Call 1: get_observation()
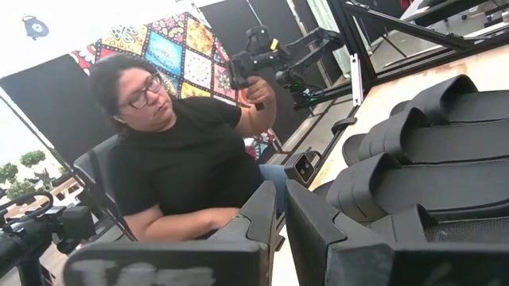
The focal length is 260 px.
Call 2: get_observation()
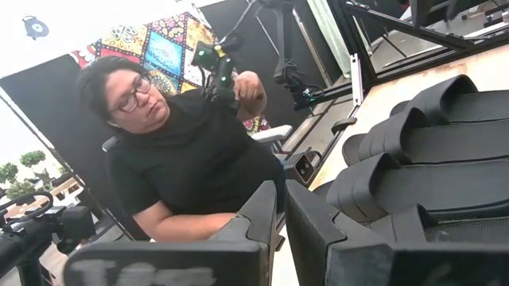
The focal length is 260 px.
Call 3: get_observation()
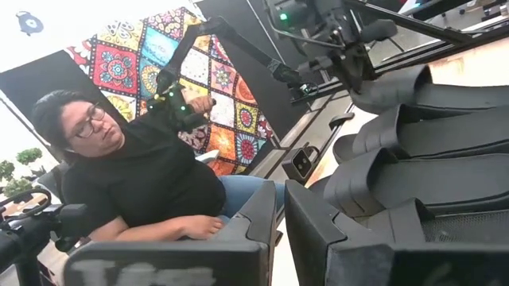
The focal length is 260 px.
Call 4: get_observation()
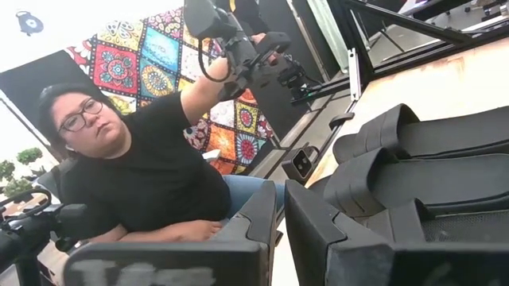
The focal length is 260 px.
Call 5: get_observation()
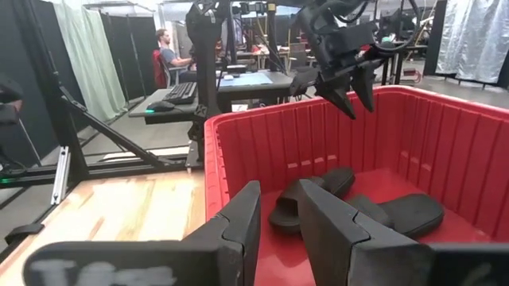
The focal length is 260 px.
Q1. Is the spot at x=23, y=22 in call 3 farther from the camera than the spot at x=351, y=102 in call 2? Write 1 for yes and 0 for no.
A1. 1

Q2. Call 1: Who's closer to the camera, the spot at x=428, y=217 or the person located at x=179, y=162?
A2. the spot at x=428, y=217

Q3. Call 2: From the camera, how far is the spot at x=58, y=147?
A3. approx. 154.5 cm

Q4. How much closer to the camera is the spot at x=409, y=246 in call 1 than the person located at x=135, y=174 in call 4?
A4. 61.5 cm

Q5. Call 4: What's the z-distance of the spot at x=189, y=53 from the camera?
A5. approx. 220.9 cm

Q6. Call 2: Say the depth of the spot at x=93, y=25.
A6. approx. 247.3 cm

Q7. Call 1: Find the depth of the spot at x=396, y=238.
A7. approx. 20.2 cm

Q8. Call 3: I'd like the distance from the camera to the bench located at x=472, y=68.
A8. approx. 49.3 cm

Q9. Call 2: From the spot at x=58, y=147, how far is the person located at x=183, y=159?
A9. approx. 134.9 cm

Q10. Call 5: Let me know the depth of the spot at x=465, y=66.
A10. approx. 438.6 cm

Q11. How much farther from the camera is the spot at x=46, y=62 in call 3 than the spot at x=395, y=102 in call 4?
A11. 101.0 cm

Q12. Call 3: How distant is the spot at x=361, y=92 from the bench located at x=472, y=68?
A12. approx. 23.0 cm

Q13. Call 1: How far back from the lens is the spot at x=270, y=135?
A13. approx. 277.0 cm

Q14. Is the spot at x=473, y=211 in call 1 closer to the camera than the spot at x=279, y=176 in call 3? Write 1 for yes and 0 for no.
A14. 1

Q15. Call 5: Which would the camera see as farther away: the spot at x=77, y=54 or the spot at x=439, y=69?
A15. the spot at x=439, y=69

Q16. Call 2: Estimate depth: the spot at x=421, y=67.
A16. approx. 64.8 cm

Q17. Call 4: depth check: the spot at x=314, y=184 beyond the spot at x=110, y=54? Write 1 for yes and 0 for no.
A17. 0

